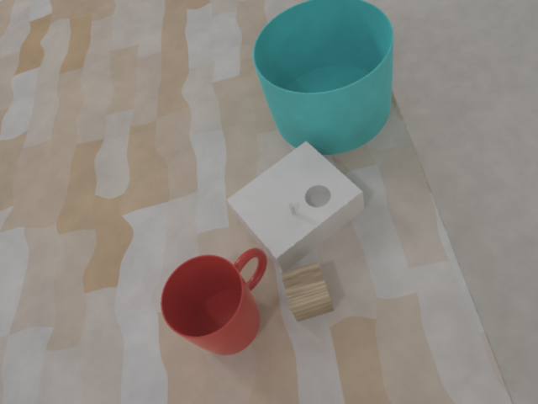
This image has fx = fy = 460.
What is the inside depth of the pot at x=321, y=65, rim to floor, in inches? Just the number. 4
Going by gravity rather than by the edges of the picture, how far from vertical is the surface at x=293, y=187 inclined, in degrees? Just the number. 90
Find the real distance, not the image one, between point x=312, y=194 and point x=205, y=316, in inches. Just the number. 7
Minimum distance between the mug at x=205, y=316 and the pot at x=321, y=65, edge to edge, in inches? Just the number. 6
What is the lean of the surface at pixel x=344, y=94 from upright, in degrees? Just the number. 0
